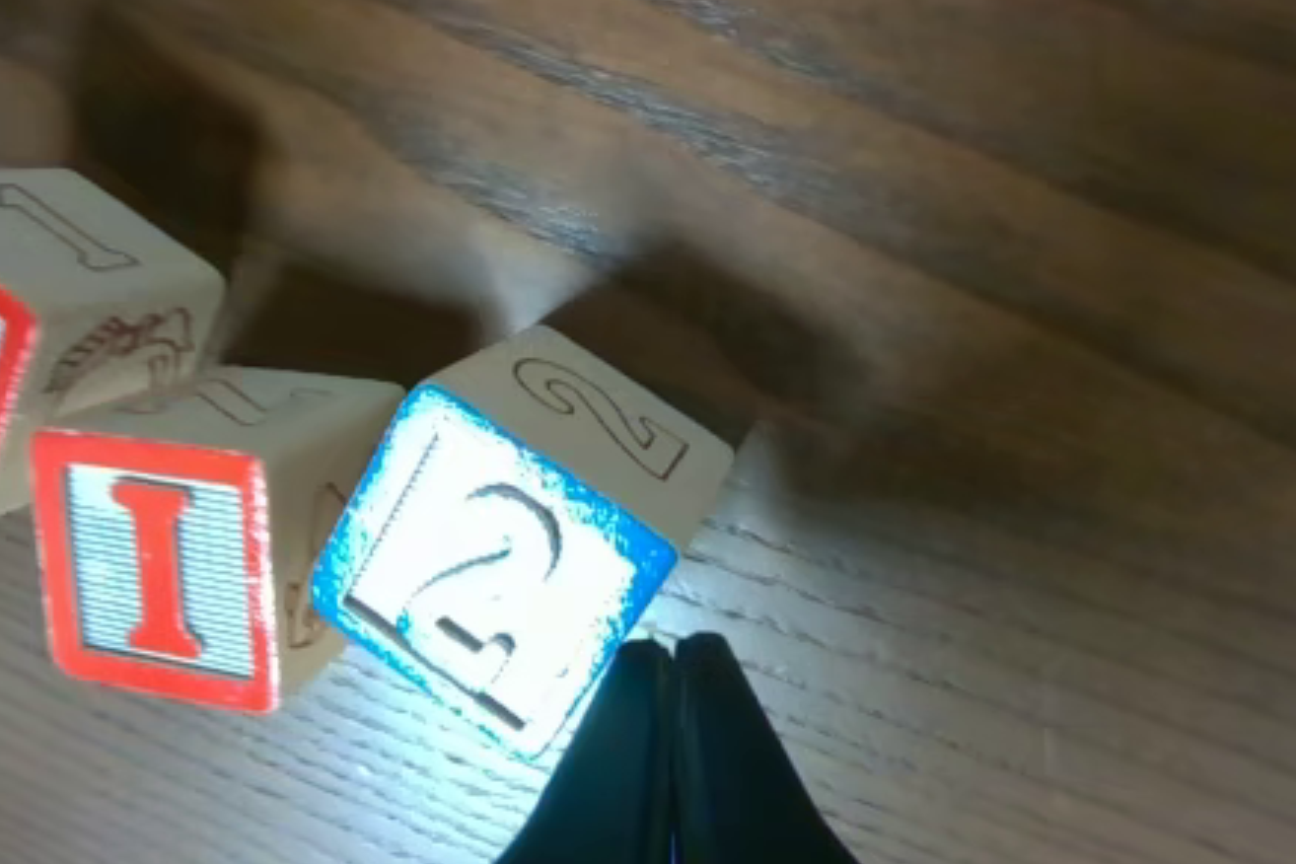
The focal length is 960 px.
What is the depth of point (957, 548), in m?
0.111
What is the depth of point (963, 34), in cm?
10.0
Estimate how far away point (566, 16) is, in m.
0.109
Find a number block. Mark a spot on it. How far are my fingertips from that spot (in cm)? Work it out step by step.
Where the fingertips would meet: pixel (657, 709), depth ≈ 9.5 cm
Number block: pixel (540, 483), depth ≈ 8.8 cm
Ahead = object depth - fingertip depth = 8.8 - 9.5 = -0.7 cm
Right of the fingertips ≈ -1.1 cm
Down from the fingertips ≈ -2.3 cm
Straight-line distance = sqrt(ahead^2 + right^2 + down^2) = sqrt((-0.7)^2 + (-1.1)^2 + (-2.3)^2) = 2.6 cm
